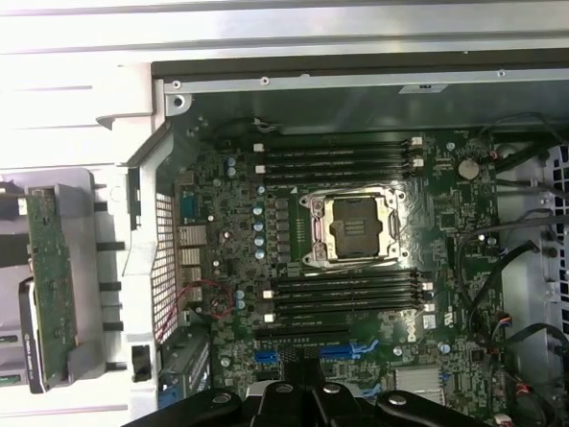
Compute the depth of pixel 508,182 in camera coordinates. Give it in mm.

376 millimetres

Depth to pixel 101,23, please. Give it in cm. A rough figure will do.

38 centimetres

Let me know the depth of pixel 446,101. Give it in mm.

267 millimetres

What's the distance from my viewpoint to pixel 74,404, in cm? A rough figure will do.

36 centimetres

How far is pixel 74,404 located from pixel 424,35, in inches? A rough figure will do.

20 inches

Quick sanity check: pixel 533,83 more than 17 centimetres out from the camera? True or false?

true

